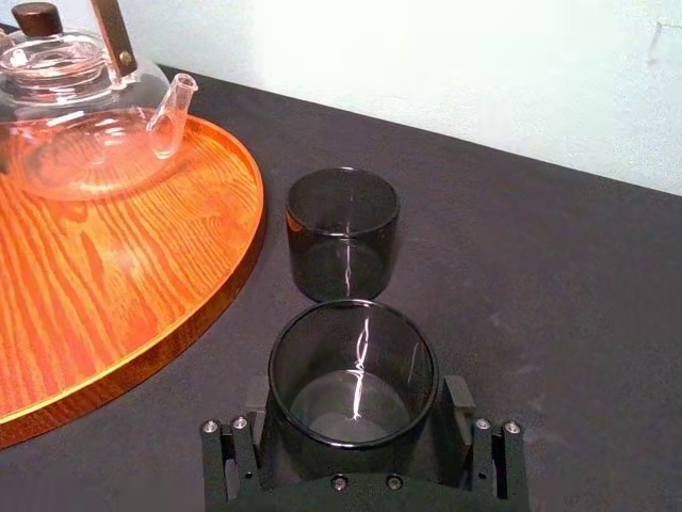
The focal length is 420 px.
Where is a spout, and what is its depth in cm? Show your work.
Pixel: (172, 112)
Endpoints: (157, 111), (185, 120)
Span in pixels = sqrt((185 - 157)^2 + (120 - 111)^2) = 29 px
Actual span: about 2.0 cm
Depth = focal length * actual span / span in pixels = 420 * 2.0 / 29 = 29.0 cm
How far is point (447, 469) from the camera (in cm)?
18.6
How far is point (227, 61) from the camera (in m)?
0.50
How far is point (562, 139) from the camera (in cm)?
37.2
